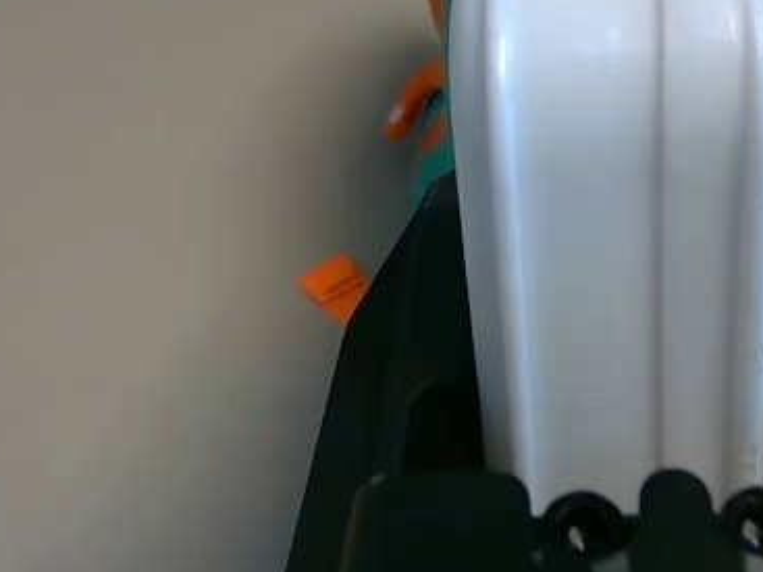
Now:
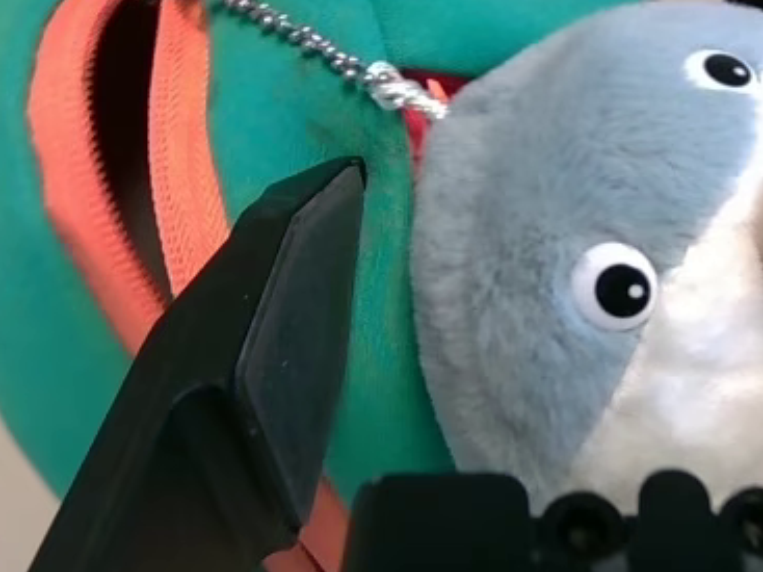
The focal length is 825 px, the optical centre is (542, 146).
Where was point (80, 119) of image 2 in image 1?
out of view
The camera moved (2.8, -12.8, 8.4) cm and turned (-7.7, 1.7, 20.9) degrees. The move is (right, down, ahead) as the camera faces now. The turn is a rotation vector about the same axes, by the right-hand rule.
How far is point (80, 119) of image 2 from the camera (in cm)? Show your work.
In image 1: out of view, so can't triangulate
Depth ≈ 13.1 cm
